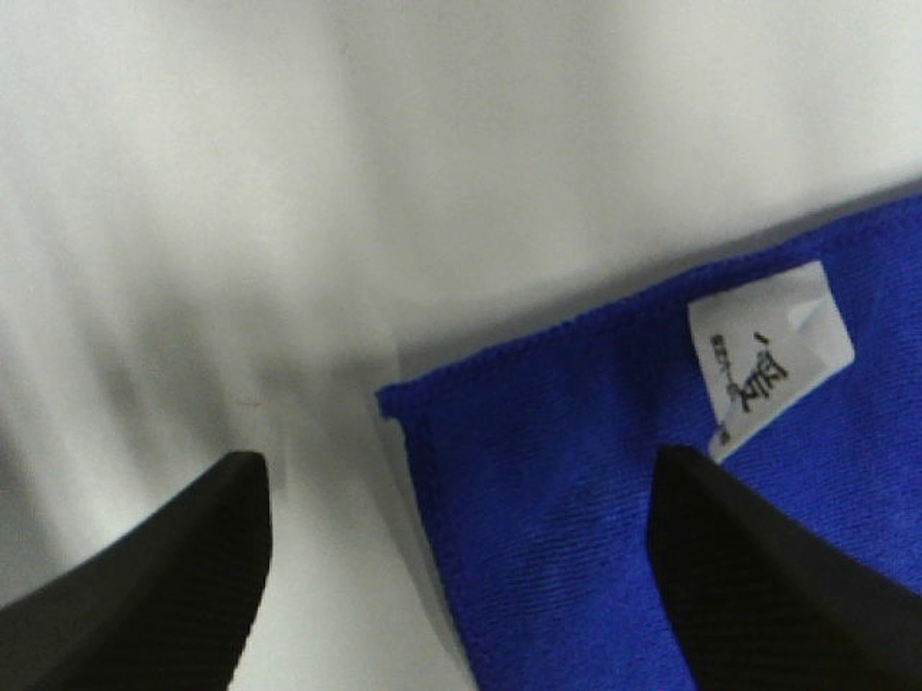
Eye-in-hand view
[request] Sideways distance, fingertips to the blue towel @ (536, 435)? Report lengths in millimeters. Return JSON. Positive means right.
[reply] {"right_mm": 15}
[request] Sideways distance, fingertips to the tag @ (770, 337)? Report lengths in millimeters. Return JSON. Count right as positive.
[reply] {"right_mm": 52}
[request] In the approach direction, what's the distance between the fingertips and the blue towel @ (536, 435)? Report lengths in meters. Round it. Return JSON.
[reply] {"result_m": 0.02}
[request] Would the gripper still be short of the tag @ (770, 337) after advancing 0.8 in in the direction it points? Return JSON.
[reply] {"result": false}
